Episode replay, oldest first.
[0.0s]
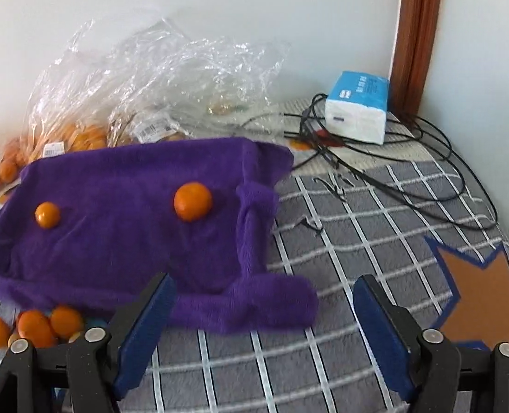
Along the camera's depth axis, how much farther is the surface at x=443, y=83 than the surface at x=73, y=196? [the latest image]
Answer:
It's 7.1 cm farther away.
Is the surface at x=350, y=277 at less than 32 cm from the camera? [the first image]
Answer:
Yes.
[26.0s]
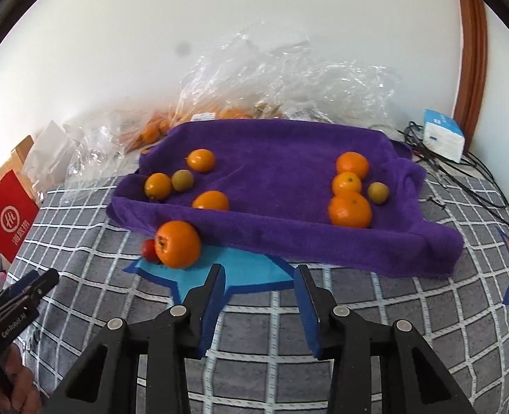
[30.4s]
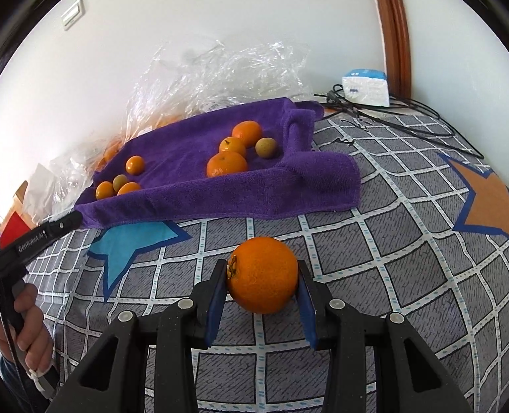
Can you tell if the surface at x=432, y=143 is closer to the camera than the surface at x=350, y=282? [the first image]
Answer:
No.
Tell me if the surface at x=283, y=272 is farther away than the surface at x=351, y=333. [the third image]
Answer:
Yes.
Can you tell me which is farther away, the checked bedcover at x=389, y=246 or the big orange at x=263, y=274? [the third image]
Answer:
Probably the checked bedcover.
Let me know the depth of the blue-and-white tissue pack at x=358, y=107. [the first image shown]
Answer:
It's roughly 35.4 cm from the lens.
